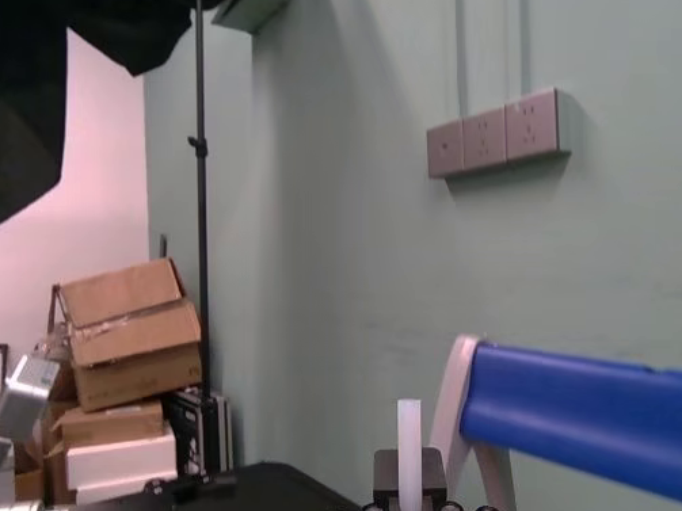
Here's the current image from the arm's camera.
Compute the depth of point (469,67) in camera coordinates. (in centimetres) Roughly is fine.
90 cm
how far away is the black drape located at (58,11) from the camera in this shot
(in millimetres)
1138 mm
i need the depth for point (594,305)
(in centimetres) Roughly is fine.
72 cm
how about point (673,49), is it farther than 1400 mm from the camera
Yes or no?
no
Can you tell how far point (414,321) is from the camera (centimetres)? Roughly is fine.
103 cm
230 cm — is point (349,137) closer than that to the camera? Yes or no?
yes
